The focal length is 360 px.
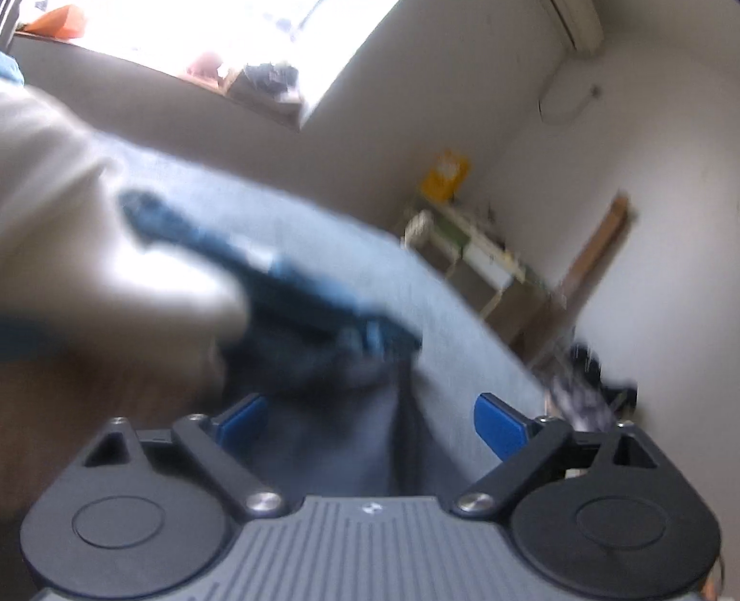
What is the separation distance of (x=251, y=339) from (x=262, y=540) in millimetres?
295

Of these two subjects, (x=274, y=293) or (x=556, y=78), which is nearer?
(x=274, y=293)

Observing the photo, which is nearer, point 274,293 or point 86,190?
point 86,190

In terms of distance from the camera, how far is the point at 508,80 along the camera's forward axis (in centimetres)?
186.6

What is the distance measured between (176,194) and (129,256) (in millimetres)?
476

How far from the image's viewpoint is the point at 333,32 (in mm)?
1584

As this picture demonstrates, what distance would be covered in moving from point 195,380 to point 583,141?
2.412 meters

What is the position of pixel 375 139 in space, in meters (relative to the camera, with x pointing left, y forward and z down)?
(-0.027, 1.755, -0.836)

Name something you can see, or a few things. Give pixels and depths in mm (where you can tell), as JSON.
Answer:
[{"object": "broad cream mass", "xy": [80, 217], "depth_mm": 159}, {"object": "air conditioner", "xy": [574, 15]}, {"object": "yellow box", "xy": [444, 176], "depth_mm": 1854}, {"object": "light cover", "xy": [349, 255], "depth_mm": 866}]

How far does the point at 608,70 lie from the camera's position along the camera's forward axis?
1.710 metres

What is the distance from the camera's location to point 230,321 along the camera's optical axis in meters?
0.241

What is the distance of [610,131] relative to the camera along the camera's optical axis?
5.611 ft

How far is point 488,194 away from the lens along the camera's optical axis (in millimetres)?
2236

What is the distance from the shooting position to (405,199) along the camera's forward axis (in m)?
2.068

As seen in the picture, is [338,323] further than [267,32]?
No

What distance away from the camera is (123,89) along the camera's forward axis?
97.6 centimetres

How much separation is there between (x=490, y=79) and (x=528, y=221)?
90.8cm

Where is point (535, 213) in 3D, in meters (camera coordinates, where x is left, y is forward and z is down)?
(-0.994, 1.995, -0.537)
